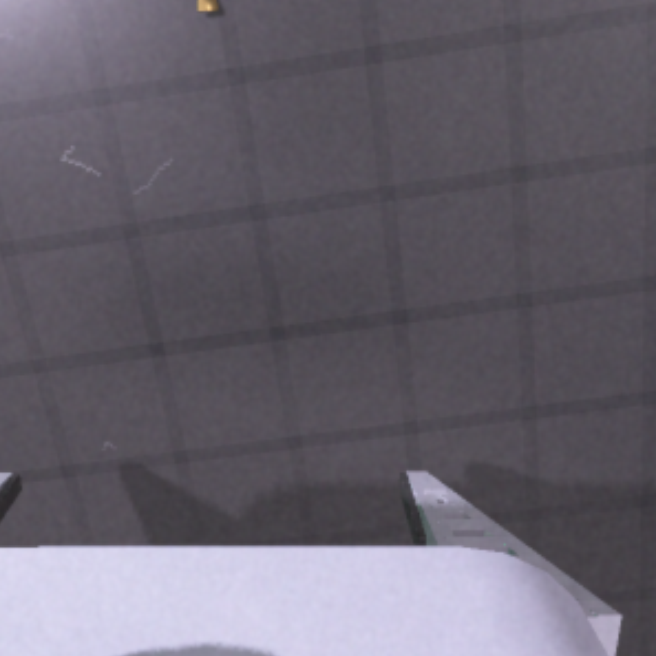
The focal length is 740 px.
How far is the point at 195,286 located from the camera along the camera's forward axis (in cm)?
18.1

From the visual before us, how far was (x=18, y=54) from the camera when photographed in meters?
0.16

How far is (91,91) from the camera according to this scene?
0.17 meters

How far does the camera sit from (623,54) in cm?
16.8

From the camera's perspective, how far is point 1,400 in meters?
0.19

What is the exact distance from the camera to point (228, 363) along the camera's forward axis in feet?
0.62
